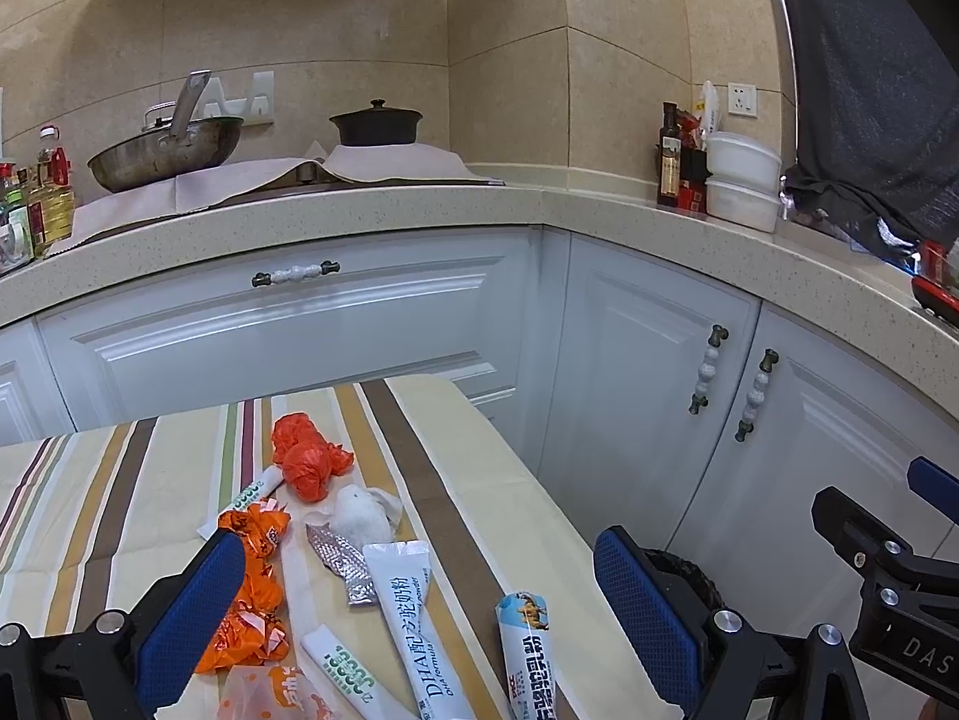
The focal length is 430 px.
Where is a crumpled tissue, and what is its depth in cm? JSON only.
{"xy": [358, 509], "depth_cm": 28.1}
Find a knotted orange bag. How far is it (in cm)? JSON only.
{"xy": [309, 454], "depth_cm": 31.5}
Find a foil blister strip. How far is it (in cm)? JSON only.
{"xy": [344, 564], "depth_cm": 26.2}
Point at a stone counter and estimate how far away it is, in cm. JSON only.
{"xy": [488, 203], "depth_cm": 57.1}
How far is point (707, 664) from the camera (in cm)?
5.6
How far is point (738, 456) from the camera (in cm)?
42.1
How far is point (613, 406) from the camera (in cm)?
62.2
